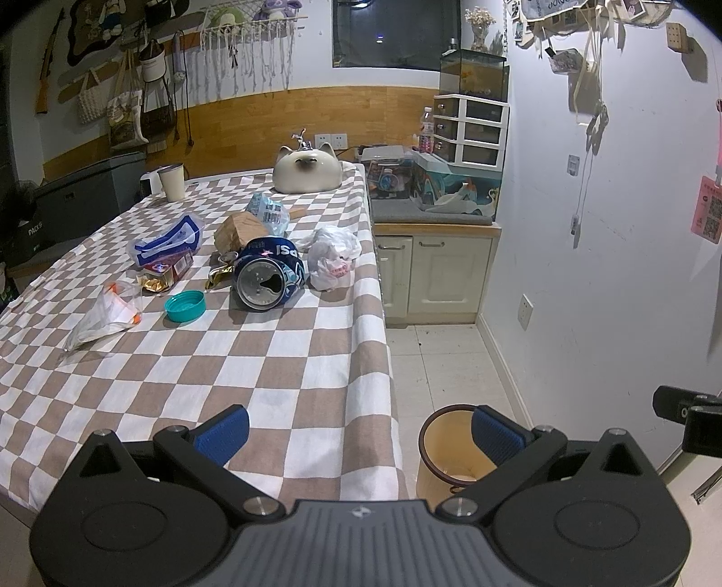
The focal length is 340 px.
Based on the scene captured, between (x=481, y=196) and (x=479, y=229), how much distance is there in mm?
136

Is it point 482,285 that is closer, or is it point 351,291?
point 351,291

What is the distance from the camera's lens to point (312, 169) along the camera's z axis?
73.2 cm

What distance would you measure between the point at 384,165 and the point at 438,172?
26.6cm

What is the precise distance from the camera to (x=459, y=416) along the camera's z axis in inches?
34.29

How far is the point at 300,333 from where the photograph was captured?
1.063ft

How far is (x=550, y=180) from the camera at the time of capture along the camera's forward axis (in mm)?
838

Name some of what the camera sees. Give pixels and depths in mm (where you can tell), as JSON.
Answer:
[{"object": "clear wrapper", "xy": [106, 319]}, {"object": "white plastic bag", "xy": [334, 264], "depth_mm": 365}, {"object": "checkered table", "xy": [289, 361], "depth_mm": 291}, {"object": "teal lid", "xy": [185, 306], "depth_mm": 353}, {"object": "cup", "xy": [173, 182], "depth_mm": 782}, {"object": "blue-white packet", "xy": [167, 239], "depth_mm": 456}]

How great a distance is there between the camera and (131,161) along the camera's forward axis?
1.341 meters

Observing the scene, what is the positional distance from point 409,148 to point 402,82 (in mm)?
389

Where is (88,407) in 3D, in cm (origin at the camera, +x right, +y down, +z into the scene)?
(-25.0, 7.1, 23.0)

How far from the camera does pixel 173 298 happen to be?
1.160ft

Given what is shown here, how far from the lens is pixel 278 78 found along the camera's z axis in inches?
52.68

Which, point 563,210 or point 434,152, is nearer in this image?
point 563,210

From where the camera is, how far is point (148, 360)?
0.287 metres

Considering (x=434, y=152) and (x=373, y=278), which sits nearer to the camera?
(x=373, y=278)

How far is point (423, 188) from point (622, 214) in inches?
32.82

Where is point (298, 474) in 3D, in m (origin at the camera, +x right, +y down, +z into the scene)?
(-0.040, 0.093, 0.201)
